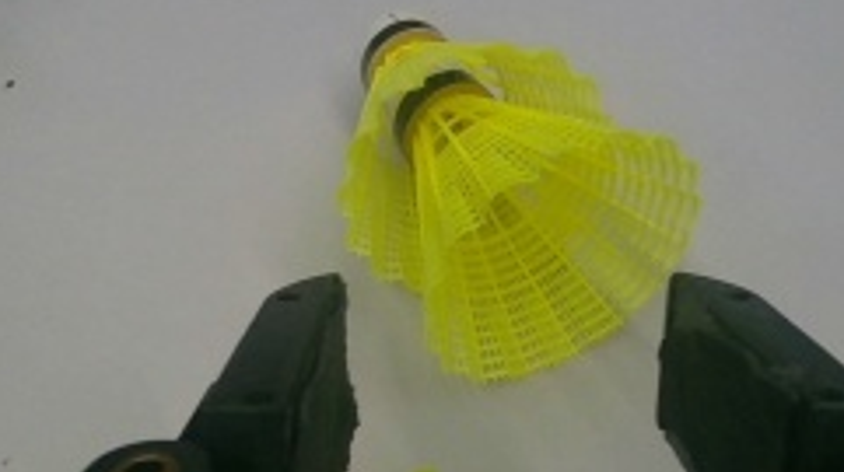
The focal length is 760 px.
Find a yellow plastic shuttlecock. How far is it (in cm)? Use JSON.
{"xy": [474, 134], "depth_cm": 16.2}
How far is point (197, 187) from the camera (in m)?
0.21
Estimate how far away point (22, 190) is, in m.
0.21
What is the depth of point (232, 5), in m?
0.25
